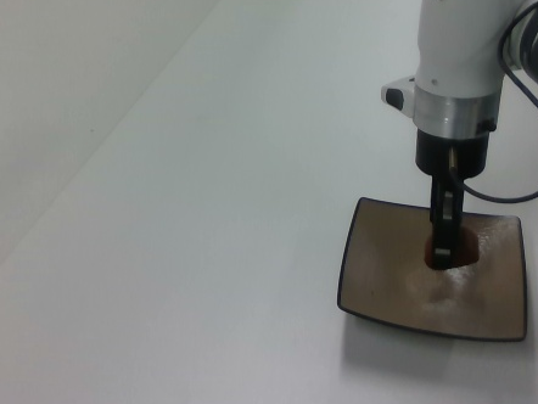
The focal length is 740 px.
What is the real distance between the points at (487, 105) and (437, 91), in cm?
5.2
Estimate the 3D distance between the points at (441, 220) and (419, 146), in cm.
8.4
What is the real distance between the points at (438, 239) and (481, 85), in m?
0.189
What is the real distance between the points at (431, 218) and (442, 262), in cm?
5.9
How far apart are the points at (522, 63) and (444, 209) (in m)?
0.174
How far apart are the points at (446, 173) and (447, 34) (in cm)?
15.9
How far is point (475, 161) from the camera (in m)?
0.792
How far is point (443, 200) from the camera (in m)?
0.808
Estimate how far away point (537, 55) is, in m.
0.690
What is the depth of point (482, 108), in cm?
75.3
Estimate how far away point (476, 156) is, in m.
0.789
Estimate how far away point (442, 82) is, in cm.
74.9
